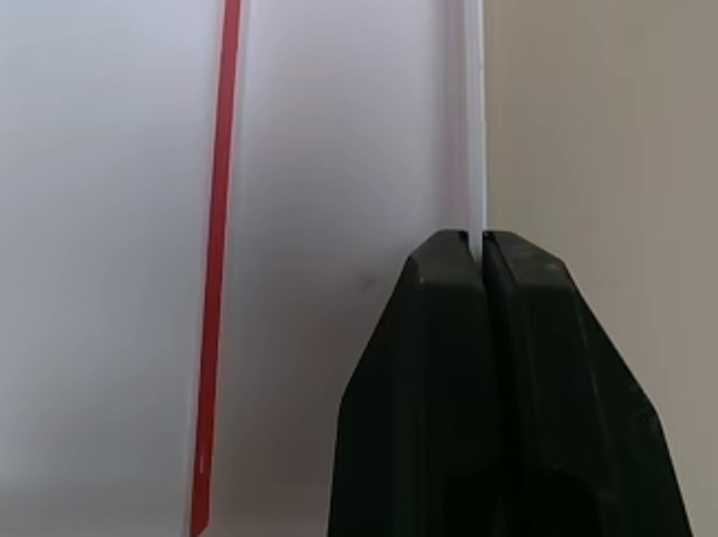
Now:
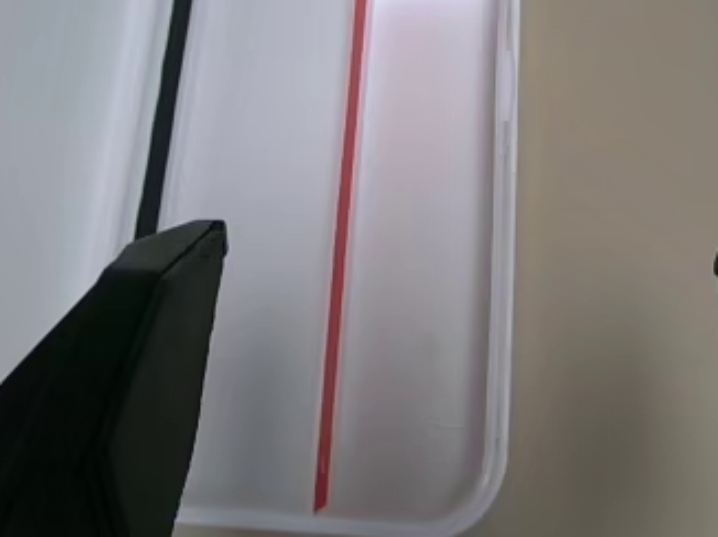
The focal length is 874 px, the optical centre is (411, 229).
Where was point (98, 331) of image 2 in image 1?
on the gripper
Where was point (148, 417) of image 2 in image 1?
on the gripper
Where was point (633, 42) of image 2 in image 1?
out of view
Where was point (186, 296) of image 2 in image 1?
on the gripper
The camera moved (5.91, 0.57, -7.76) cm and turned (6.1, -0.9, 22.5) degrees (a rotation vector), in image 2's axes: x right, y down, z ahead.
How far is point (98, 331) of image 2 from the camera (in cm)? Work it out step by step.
In image 1: it moves with the camera, so can't triangulate
Estimated depth ≈ 9.1 cm
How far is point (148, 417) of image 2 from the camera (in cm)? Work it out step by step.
In image 1: it moves with the camera, so can't triangulate
Estimated depth ≈ 9.1 cm
